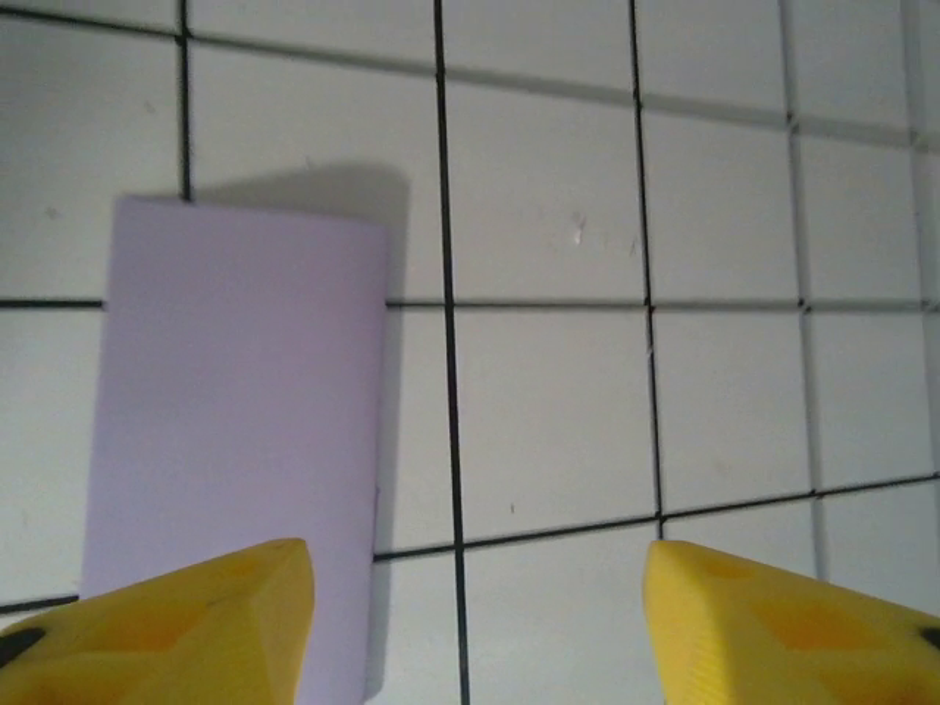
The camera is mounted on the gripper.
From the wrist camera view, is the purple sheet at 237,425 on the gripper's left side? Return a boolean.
True

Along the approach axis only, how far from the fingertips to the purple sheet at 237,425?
Close to 0.111 m.

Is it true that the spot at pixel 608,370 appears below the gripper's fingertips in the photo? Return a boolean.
False.

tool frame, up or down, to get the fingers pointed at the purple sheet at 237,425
The gripper should go down.

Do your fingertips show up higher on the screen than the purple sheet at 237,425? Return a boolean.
False.

